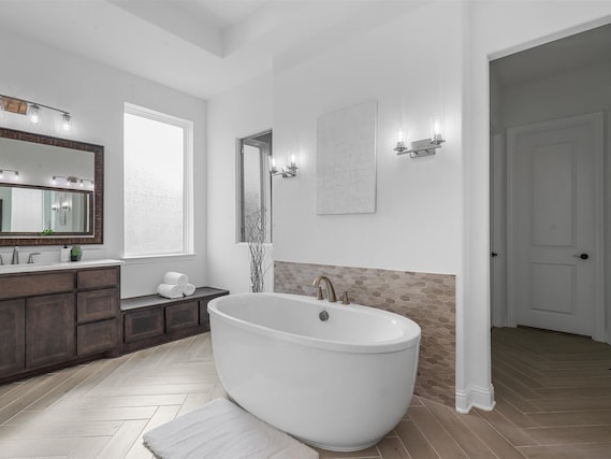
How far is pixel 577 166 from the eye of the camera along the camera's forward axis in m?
3.85

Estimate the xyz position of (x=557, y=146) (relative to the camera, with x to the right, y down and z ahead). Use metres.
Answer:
(2.83, -0.93, 3.97)

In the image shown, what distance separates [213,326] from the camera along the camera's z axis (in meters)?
2.47

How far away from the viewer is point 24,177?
3128mm

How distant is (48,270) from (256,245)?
1955 millimetres

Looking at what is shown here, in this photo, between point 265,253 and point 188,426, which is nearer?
point 188,426

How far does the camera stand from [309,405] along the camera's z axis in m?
1.87

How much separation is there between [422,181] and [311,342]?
1437mm

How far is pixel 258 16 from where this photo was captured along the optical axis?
319 cm

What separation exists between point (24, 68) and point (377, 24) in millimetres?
3154

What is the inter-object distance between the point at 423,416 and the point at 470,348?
56cm

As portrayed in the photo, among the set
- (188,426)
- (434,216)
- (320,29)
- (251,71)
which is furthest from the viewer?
(251,71)

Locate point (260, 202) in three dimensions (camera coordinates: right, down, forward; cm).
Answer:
(-54, -32, 418)

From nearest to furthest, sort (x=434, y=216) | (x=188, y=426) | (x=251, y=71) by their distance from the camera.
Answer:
(x=188, y=426) < (x=434, y=216) < (x=251, y=71)

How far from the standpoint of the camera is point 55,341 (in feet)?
9.56

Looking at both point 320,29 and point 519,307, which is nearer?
point 320,29

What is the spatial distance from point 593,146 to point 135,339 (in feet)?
16.9

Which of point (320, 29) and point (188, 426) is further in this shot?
point (320, 29)

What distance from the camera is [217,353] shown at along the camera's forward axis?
2.42 metres

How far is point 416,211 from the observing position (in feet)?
8.51

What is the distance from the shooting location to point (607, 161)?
3.64m

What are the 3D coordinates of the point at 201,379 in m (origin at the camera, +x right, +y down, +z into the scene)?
(-0.84, 1.21, 2.81)

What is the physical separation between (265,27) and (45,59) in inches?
83.4
